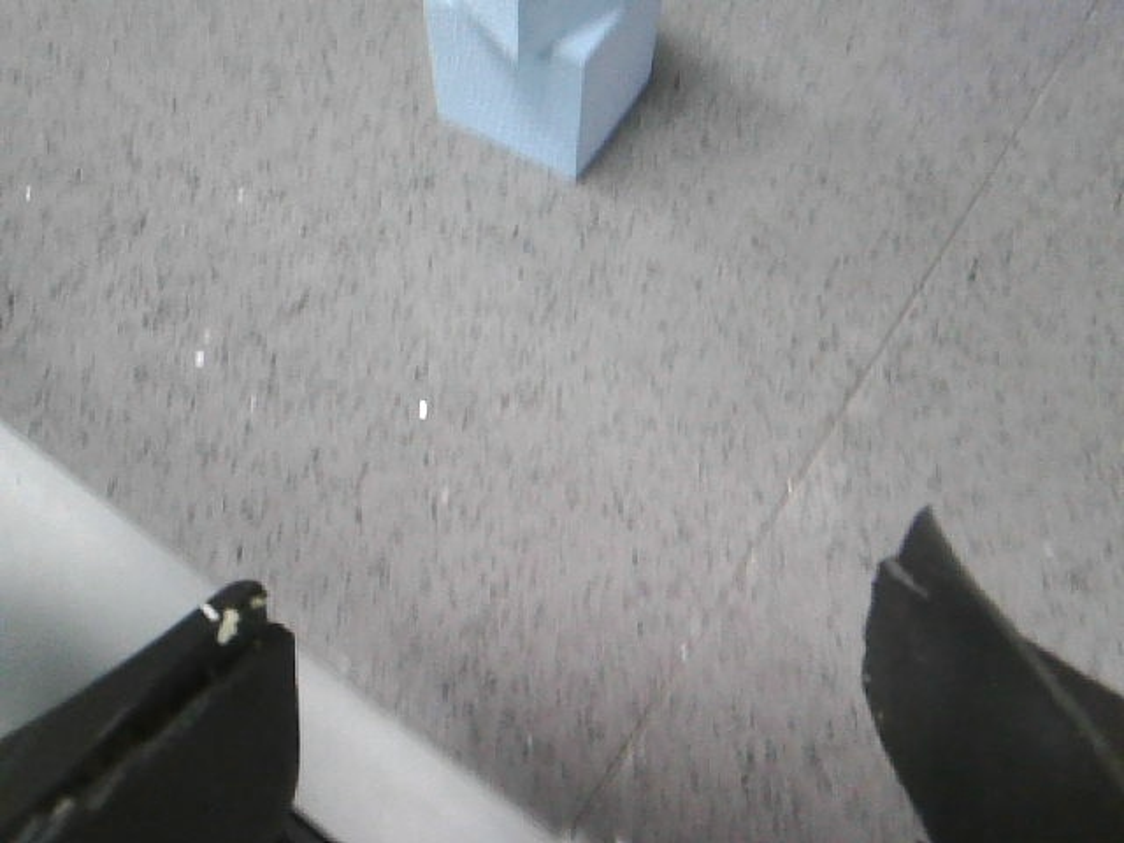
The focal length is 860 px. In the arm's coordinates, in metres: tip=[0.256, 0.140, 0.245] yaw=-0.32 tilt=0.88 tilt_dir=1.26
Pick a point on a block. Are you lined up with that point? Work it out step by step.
Block: at (552, 104)
Going straight down, the gripper lands at: (585, 761)
Offset right in the image: about -0.003 m
Offset up in the image: about 0.196 m
Image right, in the arm's axes = (cos(yaw), sin(yaw)) = (cos(-0.32), sin(-0.32)) = (0.949, -0.315)
Image up, in the arm's axes = (-sin(yaw), cos(yaw)) = (0.315, 0.949)
Move = offset right * image right + offset up * image up = -0.003 * (0.949, -0.315) + 0.196 * (0.315, 0.949) = (0.059, 0.187) m
Goal = tip + move = (0.256, 0.140) + (0.059, 0.187) = (0.315, 0.327) m
Distance to move = sqrt(0.059^2 + 0.187^2) = 0.196 m
Lined up (within 0.02 m)? 0.196 >= 0.02, so no
